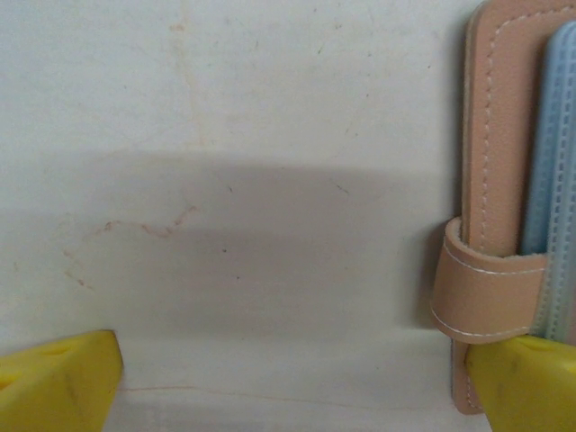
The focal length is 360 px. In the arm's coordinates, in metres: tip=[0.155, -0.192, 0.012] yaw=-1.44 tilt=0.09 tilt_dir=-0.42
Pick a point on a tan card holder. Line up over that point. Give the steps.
Tan card holder: pixel (487, 287)
Where the gripper would land: (294, 347)
Error right in the picture ≈ 0.038 m
Error up in the picture ≈ 0.027 m
Picture right, in the arm's axes = (cos(yaw), sin(yaw)) = (cos(-1.44), sin(-1.44)) = (0.130, -0.991)
Picture up, in the arm's axes = (-sin(yaw), cos(yaw)) = (0.991, 0.130)
Move = error right × picture right + error up × picture up = 0.038 × (0.130, -0.991) + 0.027 × (0.991, 0.130) = (0.032, -0.034) m
Target = tip + move = (0.155, -0.192) + (0.032, -0.034) = (0.187, -0.226) m
Length of the move = √(0.032² + (-0.034)²) = 0.047 m
Lined up before the move (within 0.02 m)? 0.047 ≥ 0.02, so no
